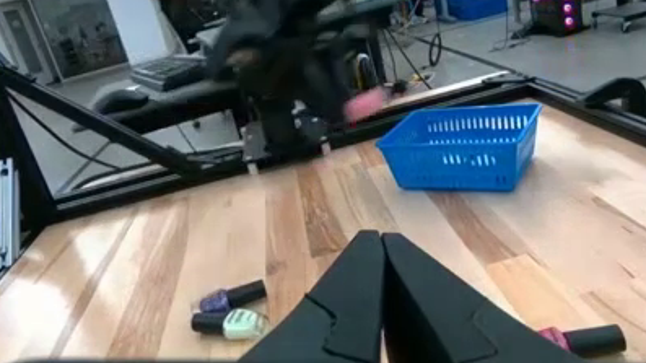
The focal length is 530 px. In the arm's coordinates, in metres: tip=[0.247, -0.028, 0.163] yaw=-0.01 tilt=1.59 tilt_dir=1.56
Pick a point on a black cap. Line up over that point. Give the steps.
Black cap: at (244, 293)
Going straight down, the gripper lands: below the picture
Offset right in the picture ≈ -0.129 m
Offset up in the picture ≈ 0.280 m
Picture right, in the arm's axes = (cos(yaw), sin(yaw)) = (cos(-0.01), sin(-0.01)) = (1.000, -0.010)
Picture up, in the arm's axes = (-sin(yaw), cos(yaw)) = (0.010, 1.000)
Move = offset right * picture right + offset up * picture up = -0.129 * (1.000, -0.010) + 0.280 * (0.010, 1.000) = (-0.126, 0.281) m
New position = tip + move = (0.247, -0.028) + (-0.126, 0.281) = (0.121, 0.253) m
Distance to move = sqrt((-0.126)^2 + 0.281^2) = 0.308 m
Lined up to begin with (within 0.02 m)? 0.308 >= 0.02, so no
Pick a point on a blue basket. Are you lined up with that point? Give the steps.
Blue basket: at (454, 147)
Going straight down, the gripper lands: below the picture
Offset right in the picture ≈ 0.080 m
Offset up in the picture ≈ 0.400 m
Picture right, in the arm's axes = (cos(yaw), sin(yaw)) = (cos(-0.01), sin(-0.01)) = (1.000, -0.010)
Picture up, in the arm's axes = (-sin(yaw), cos(yaw)) = (0.010, 1.000)
Move = offset right * picture right + offset up * picture up = 0.080 * (1.000, -0.010) + 0.400 * (0.010, 1.000) = (0.084, 0.399) m
New position = tip + move = (0.247, -0.028) + (0.084, 0.399) = (0.331, 0.371) m
Distance to move = sqrt(0.084^2 + 0.399^2) = 0.408 m
Lined up (within 0.02 m)? 0.408 >= 0.02, so no
